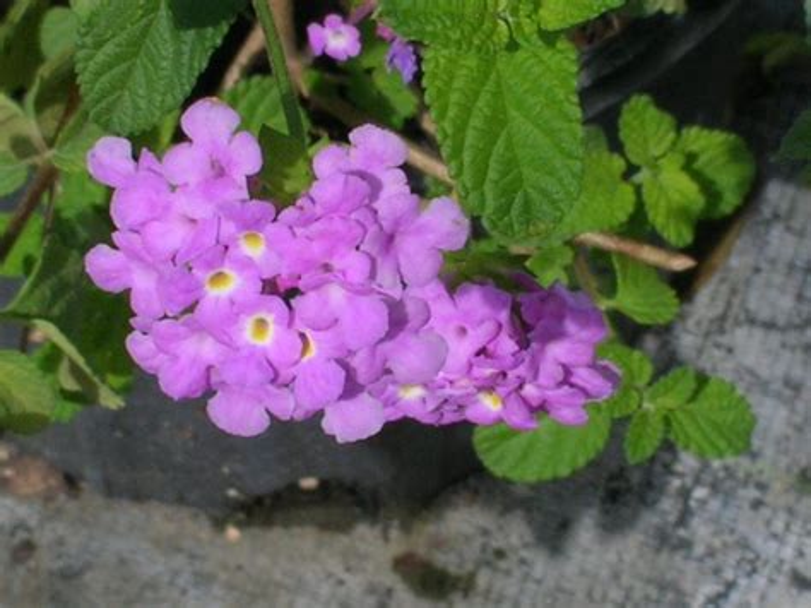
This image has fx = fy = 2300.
How far off is the small purple flower @ (334, 38) from whoever took this picture? Reply in plain English.
The camera is 302 mm from the small purple flower @ (334, 38).

Find the depth of the green leaf @ (510, 132). Reply in plain English.
Around 249 mm.

Need to know the nearer one: the thin branch @ (637, 250) or the petal @ (238, 413). Reply in plain English.
The petal is the nearer one.

Could you tell me how far apart the petal @ (238, 413) and the green leaf @ (510, 132) really are? Reply in plain English.
Looks like 42 mm.

depth of point (652, 160)
Reply in plain English.
The camera is 317 mm from point (652, 160).

please estimate depth for point (134, 17)
Reply in plain English.
274 mm.

